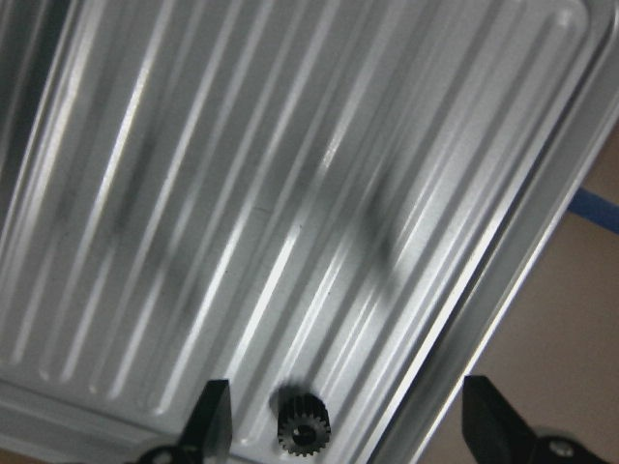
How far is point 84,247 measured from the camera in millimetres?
169

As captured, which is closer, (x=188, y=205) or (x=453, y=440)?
(x=188, y=205)

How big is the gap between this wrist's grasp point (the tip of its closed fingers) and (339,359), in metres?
0.03

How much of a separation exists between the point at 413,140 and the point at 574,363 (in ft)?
0.41

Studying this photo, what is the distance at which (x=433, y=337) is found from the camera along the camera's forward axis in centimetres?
18.8

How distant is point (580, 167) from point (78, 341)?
20.3 cm

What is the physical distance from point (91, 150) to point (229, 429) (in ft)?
0.35

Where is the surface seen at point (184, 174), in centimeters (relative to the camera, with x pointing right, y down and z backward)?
(-4.6, -2.1, -16.4)

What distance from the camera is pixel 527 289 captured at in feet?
0.61

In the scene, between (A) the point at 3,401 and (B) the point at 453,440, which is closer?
(A) the point at 3,401

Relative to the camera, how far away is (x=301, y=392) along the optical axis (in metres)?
0.19

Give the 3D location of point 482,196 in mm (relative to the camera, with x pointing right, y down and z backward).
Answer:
(66, -14, -173)

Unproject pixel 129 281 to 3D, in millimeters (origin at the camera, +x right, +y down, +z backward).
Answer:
(-70, 19, -173)

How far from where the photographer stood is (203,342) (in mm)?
181

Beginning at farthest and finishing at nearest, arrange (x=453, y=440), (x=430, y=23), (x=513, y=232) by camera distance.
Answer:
1. (x=453, y=440)
2. (x=513, y=232)
3. (x=430, y=23)

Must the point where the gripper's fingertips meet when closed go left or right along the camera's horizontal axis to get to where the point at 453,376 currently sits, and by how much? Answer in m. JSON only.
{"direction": "right", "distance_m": 0.047}

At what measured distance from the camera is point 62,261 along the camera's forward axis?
169mm

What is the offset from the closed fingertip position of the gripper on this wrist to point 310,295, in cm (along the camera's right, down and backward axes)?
(-1.2, -3.2, -1.9)

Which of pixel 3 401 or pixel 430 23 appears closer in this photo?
pixel 430 23

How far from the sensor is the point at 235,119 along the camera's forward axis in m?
0.16

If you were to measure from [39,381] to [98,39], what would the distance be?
0.14m

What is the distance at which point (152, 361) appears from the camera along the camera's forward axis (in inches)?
7.17

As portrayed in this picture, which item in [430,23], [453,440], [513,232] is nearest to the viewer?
[430,23]

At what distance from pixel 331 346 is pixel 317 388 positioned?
2.0cm

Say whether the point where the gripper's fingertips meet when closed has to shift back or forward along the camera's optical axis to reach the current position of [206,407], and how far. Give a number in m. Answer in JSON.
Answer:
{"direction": "back", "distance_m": 0.031}

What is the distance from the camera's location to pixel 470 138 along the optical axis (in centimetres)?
16.7

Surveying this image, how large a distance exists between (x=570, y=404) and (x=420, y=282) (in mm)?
95
